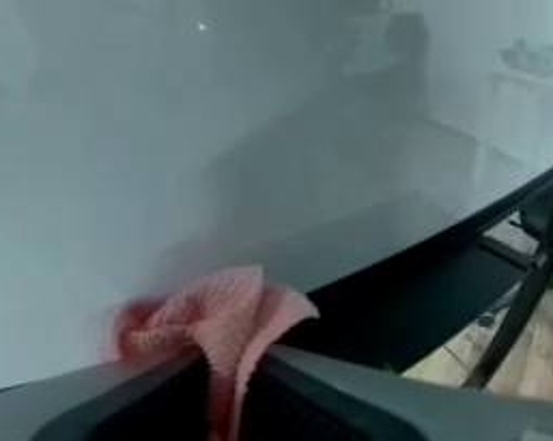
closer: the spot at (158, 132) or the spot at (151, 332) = the spot at (158, 132)
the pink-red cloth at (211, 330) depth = 0.101 meters
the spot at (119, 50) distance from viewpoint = 0.072 meters
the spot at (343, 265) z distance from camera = 0.160 meters
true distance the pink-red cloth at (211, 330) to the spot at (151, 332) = 0.025 meters
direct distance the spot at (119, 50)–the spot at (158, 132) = 0.026 meters
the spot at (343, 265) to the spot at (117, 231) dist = 0.106 meters
